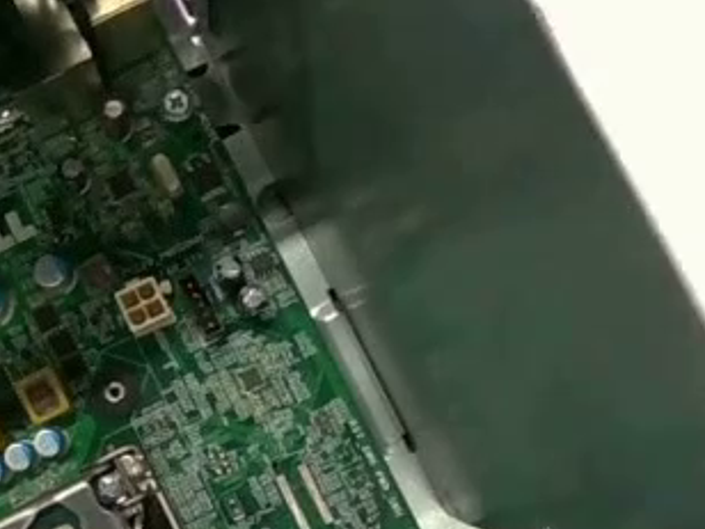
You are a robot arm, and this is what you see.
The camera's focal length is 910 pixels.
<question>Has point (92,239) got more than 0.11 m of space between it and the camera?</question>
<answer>yes</answer>
